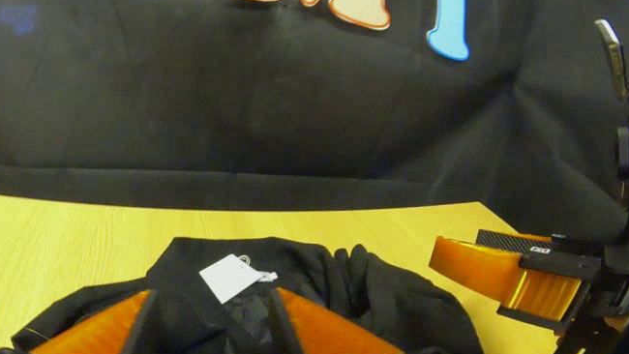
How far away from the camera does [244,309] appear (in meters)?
0.24

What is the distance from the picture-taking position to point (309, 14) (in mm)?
448

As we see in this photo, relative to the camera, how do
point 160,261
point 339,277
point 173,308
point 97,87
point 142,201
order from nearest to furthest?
point 173,308, point 160,261, point 339,277, point 97,87, point 142,201

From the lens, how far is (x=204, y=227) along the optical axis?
0.34 m

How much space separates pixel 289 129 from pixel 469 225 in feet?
1.34

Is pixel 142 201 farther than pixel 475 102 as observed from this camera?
No

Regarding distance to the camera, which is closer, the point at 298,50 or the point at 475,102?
the point at 298,50

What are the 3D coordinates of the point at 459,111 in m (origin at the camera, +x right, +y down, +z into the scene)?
(0.399, -0.183, 0.742)

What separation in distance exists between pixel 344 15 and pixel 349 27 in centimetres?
2.6

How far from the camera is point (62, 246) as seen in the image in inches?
8.25

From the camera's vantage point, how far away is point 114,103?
14.23 inches

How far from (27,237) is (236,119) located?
36.2cm

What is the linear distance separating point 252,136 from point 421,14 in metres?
0.48

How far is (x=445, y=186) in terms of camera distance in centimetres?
86.7

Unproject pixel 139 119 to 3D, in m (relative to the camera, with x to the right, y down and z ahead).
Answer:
(-0.254, -0.098, 0.392)

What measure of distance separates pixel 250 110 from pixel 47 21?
1.188 feet

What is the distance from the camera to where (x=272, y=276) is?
291 mm

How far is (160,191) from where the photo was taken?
1.499 feet

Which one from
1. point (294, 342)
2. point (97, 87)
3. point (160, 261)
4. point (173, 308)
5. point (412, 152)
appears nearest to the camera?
point (294, 342)

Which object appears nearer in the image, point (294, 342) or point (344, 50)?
point (294, 342)

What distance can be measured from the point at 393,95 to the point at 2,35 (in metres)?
0.72

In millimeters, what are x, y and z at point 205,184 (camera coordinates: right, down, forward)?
(-183, 15, 495)

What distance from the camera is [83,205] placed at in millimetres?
276
